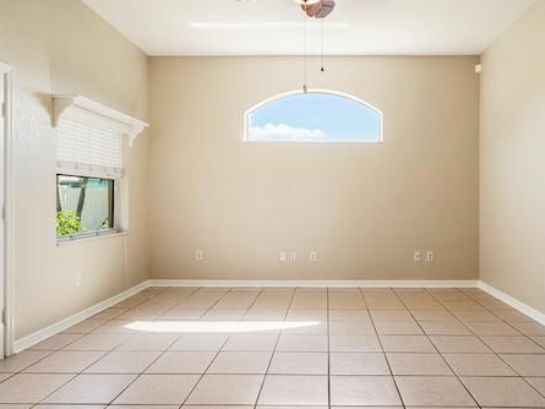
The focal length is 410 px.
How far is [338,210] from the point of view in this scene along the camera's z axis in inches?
211

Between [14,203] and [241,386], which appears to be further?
[14,203]

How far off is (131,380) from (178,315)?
1.48 meters

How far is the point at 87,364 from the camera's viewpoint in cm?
310

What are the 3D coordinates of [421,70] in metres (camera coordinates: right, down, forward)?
(2.00, -1.79, 5.20)

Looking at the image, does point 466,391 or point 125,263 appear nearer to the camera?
point 466,391

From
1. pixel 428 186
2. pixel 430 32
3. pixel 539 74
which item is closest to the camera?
pixel 539 74

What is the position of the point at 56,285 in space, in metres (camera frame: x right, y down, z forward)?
(-1.88, 0.71, 3.82)

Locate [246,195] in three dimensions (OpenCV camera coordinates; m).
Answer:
(-0.33, -0.13, 5.51)

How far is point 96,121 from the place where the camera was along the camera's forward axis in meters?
4.27

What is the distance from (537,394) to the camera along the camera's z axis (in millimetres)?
2318

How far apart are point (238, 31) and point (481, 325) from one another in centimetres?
399

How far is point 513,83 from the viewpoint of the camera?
13.7 ft

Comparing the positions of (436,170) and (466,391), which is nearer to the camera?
(466,391)

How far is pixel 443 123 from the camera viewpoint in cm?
518

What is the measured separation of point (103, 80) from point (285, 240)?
2.84 m

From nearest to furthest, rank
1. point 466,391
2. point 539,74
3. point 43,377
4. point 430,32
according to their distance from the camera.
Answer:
1. point 466,391
2. point 43,377
3. point 539,74
4. point 430,32

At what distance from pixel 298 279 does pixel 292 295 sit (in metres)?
0.51

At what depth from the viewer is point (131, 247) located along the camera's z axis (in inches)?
206

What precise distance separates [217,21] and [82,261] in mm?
2816

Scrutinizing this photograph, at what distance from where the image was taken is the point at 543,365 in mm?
2722

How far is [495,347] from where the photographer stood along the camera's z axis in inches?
122

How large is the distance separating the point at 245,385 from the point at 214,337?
0.99m
